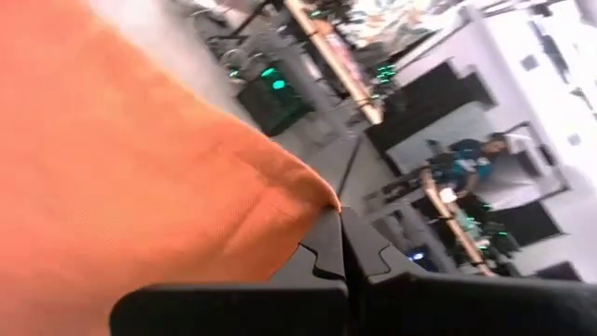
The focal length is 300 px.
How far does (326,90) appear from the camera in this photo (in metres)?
3.000

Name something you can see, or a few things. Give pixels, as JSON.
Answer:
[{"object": "towel", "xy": [325, 198]}]

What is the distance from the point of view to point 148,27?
7.509 ft

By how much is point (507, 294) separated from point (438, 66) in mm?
4997

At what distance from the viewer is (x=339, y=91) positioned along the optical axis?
9.813ft

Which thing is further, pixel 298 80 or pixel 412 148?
pixel 412 148

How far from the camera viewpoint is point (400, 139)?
470.4cm

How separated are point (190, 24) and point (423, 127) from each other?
3490mm

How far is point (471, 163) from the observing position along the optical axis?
4.413m

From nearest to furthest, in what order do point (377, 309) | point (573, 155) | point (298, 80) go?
point (377, 309) → point (298, 80) → point (573, 155)

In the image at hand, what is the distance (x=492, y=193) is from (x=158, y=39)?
184.17 inches

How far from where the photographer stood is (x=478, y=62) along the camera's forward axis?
423.1cm

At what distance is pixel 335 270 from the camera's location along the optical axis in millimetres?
62

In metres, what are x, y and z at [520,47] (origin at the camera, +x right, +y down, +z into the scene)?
(3.006, -1.673, 4.074)

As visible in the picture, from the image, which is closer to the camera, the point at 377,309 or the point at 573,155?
the point at 377,309

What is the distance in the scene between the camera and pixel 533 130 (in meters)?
4.203

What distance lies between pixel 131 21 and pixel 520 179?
16.606 feet

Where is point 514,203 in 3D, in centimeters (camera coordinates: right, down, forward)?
(313.1, 49.4, 438.0)
